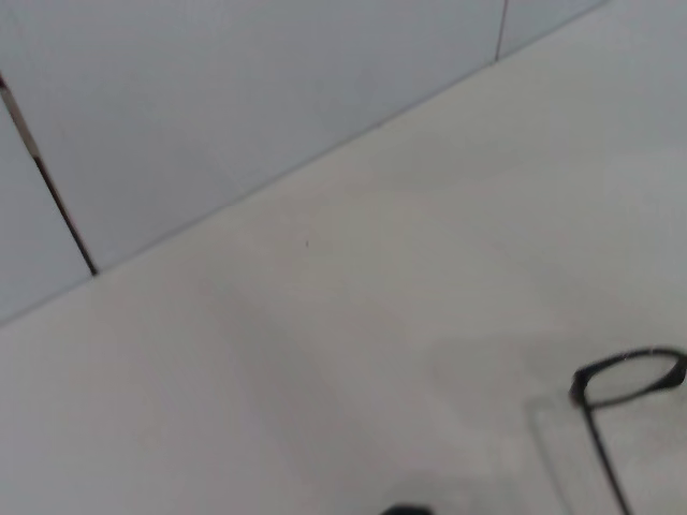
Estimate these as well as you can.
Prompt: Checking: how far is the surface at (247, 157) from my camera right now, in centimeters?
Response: 48 centimeters.

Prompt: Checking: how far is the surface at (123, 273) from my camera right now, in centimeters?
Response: 48 centimeters.

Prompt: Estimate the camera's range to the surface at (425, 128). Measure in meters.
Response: 0.55 meters.

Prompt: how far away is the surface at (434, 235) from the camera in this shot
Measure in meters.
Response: 0.49 meters.

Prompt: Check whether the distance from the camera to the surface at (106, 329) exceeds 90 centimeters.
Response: No.

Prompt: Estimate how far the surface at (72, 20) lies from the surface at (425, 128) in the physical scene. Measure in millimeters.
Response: 300 millimeters.

